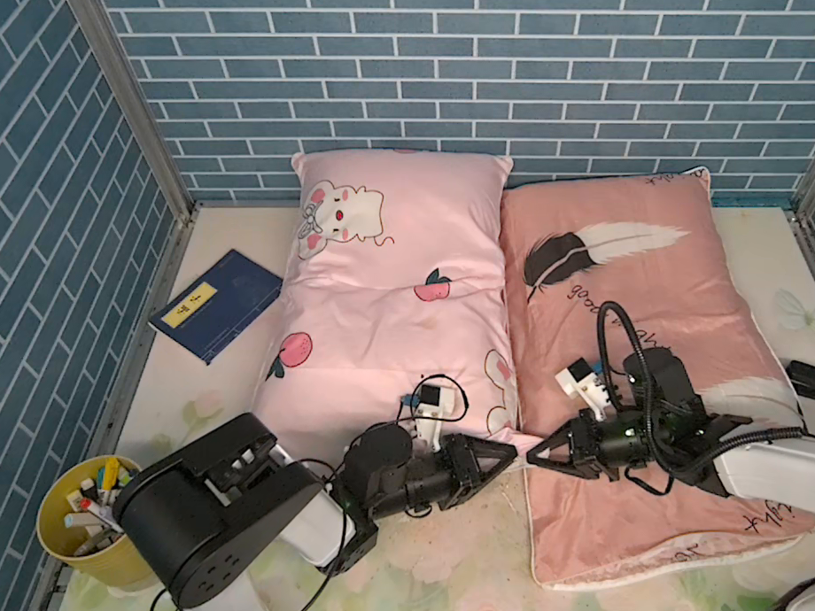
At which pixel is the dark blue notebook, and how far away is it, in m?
(227, 297), 1.089 m
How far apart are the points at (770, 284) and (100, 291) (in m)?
1.089
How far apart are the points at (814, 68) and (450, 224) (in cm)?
63.9
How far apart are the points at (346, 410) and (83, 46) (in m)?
0.670
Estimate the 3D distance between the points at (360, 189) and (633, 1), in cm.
50.5
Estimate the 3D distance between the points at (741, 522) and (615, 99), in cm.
67.0
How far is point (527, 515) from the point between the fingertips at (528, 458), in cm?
9.1
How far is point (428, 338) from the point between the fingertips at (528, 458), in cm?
21.0
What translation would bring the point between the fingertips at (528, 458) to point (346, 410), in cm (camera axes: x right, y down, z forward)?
-23.3, -5.9, 0.9
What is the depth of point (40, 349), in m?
0.855
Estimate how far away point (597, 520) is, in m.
0.847
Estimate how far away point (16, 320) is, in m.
0.811
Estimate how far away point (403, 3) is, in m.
0.969
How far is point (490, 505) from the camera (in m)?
0.881
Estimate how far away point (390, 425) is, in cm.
71.9
